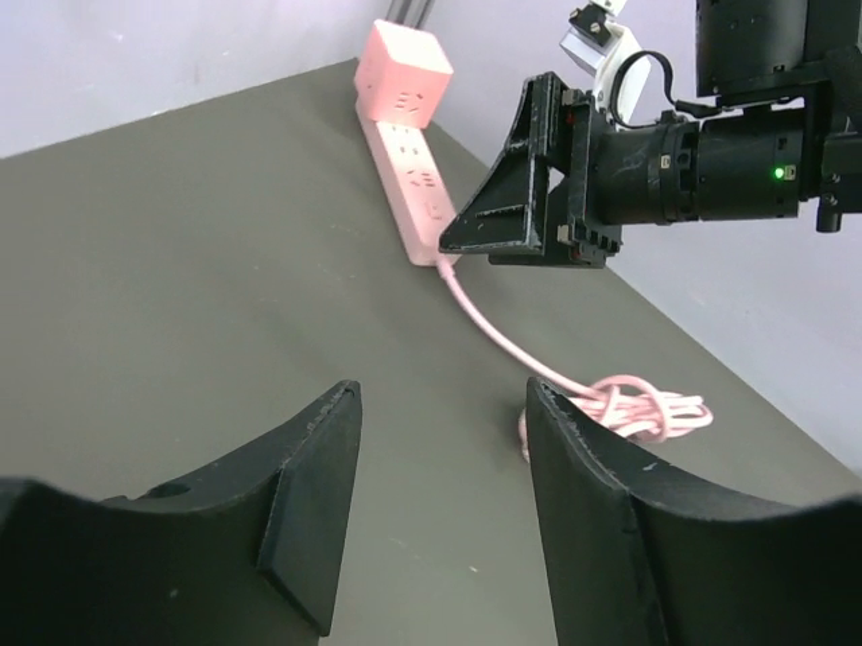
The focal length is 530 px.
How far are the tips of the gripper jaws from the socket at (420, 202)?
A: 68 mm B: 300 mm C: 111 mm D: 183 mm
B
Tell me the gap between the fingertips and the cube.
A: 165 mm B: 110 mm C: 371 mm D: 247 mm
C
